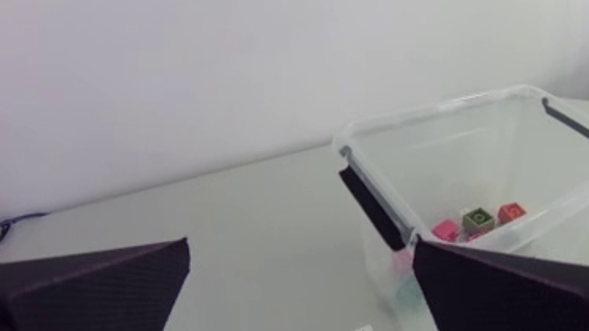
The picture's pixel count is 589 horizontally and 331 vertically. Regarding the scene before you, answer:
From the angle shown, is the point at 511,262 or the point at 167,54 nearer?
the point at 511,262

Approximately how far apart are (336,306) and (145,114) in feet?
1.387

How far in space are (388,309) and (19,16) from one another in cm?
66.5

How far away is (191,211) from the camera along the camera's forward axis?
0.538m

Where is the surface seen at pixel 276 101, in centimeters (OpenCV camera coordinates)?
(-3.1, -11.0, 61.0)

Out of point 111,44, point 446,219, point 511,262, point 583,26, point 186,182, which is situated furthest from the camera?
point 583,26

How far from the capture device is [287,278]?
412mm

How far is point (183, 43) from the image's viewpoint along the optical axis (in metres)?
0.517

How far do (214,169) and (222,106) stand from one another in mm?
123

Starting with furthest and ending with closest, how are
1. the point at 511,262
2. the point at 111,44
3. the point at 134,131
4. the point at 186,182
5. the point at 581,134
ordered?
1. the point at 186,182
2. the point at 134,131
3. the point at 111,44
4. the point at 581,134
5. the point at 511,262

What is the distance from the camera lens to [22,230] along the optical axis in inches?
20.95

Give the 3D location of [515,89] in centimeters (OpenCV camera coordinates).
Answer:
(27.1, -9.2, 37.1)

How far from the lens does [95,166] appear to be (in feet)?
1.880

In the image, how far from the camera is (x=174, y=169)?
2.040ft

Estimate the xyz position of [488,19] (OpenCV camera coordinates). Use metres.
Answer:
(0.415, -0.309, 0.635)

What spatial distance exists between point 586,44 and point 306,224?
39.30 inches

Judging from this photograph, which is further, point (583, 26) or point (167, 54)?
point (583, 26)

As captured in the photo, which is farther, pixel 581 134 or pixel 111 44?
pixel 111 44

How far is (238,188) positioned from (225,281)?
19.4cm

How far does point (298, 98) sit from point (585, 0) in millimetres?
884

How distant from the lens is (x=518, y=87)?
1.218 feet

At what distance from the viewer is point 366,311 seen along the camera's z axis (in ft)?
1.173

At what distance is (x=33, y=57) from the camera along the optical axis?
446 millimetres
